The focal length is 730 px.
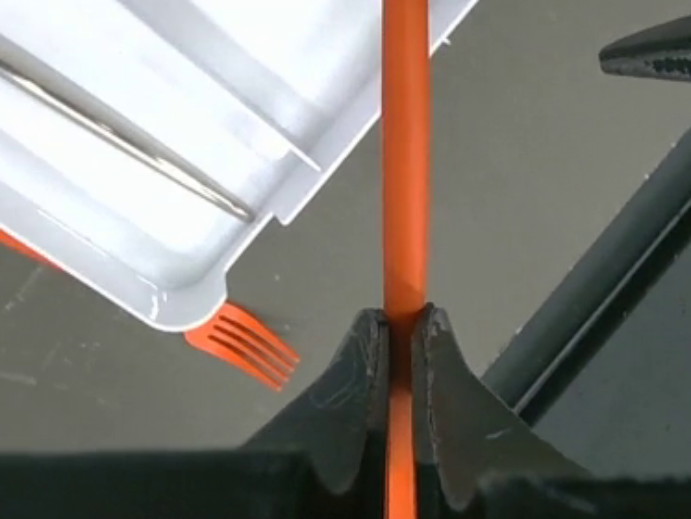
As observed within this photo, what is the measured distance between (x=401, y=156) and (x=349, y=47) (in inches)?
6.64

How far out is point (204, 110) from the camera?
0.277 m

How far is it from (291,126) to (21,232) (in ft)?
0.341

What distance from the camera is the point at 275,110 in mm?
283

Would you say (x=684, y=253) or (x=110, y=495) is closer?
(x=110, y=495)

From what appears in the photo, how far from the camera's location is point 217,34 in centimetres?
26.9

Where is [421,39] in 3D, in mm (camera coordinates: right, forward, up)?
(13, 118, 36)

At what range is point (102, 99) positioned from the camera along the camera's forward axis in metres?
0.269

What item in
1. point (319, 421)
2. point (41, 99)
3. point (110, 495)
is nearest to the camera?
point (110, 495)

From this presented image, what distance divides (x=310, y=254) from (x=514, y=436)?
227 millimetres

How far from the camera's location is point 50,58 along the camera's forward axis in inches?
10.30

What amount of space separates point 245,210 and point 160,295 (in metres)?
0.047

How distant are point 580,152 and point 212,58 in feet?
0.536

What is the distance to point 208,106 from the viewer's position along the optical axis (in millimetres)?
277

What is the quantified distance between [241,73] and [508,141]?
116 mm

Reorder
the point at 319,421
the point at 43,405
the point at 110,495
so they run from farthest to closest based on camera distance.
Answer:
the point at 43,405 > the point at 319,421 > the point at 110,495

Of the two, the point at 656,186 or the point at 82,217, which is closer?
the point at 82,217

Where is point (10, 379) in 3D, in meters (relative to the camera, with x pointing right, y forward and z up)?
(-0.133, 0.298, -0.047)

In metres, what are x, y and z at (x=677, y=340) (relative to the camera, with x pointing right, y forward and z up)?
(0.167, 0.353, -0.040)

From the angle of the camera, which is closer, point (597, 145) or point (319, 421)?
point (319, 421)

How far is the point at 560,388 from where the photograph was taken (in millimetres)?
353

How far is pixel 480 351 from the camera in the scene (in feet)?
1.107

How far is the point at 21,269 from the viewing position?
0.285 m
